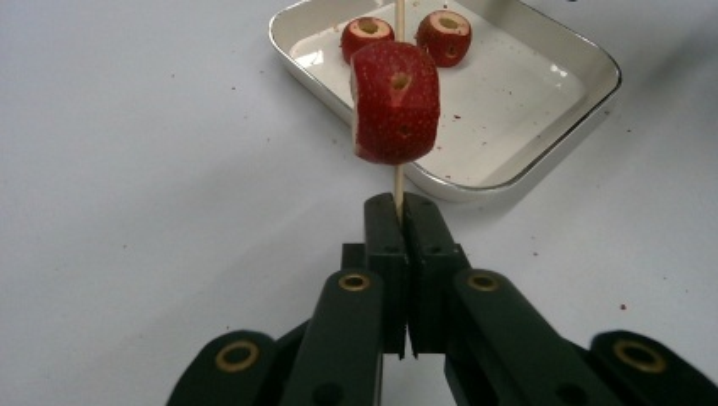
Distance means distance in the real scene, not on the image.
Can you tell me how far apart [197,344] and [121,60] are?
0.158 m

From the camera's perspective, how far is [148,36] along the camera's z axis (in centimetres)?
20.2

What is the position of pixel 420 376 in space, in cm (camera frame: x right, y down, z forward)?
(2.1, 5.7, 11.9)

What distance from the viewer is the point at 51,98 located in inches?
6.71

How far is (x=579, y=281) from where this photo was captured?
14.4cm

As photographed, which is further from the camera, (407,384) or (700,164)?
(700,164)

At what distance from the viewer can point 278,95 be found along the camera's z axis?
18.6 cm

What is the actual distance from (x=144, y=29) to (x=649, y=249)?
10.88 inches

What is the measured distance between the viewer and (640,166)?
183 mm

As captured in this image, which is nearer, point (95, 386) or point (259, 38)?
point (95, 386)

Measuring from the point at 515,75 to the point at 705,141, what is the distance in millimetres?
107

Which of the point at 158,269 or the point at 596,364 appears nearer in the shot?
the point at 596,364

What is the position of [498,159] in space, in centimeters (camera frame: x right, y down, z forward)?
(6.6, -2.0, 17.2)

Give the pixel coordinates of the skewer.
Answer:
(398, 193)

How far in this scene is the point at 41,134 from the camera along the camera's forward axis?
159 mm

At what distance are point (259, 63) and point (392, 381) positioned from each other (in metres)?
0.168

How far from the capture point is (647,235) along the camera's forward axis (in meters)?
0.159

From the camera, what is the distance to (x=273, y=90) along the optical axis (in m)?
0.188
